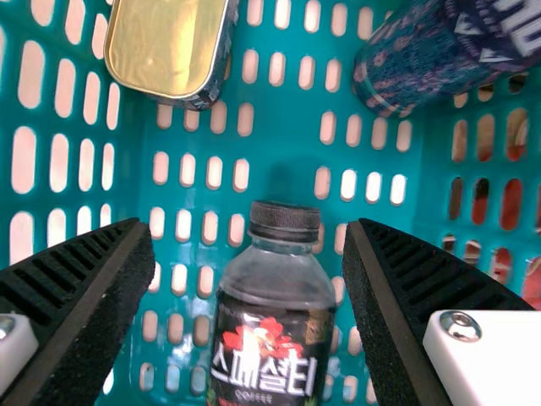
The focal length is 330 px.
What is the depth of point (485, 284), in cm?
8.2
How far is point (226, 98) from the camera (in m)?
0.216
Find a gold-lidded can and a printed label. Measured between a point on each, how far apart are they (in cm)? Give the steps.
Gold-lidded can: pixel (167, 46), depth ≈ 16.5 cm
Printed label: pixel (271, 351), depth ≈ 15.9 cm
Offset in the image plane ≈ 15.9 cm
Depth offset = 16.5 - 15.9 = 0.6 cm
Straight-line distance = √(offset in the image plane² + depth offset²) = √(15.9² + 0.6²) = 15.9 cm
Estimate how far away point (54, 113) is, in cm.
14.0
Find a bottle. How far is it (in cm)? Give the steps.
Pixel: (276, 302)
Edge pixels: (217, 301), (334, 313)
Span in pixels = √((334 - 217)² + (313 - 301)²) = 118 px
Physical span ≈ 6.0 cm
Distance = focal length · physical span / span in pixels = 330 · 6.0 / 118 = 16.8 cm
